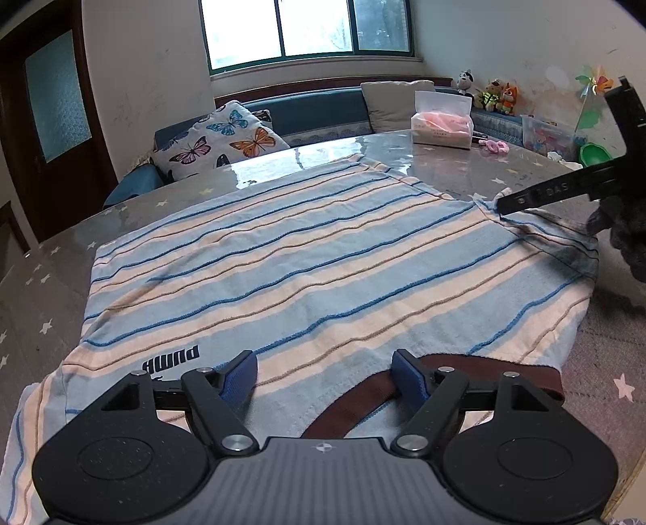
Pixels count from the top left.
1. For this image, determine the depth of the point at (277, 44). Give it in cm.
200.6 cm
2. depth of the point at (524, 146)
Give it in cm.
154.6 cm
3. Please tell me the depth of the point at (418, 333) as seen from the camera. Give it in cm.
17.8 cm
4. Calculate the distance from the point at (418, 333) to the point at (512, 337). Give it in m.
0.063 m
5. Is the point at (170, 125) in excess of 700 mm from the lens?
yes
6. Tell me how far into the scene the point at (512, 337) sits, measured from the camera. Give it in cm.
16.4 cm
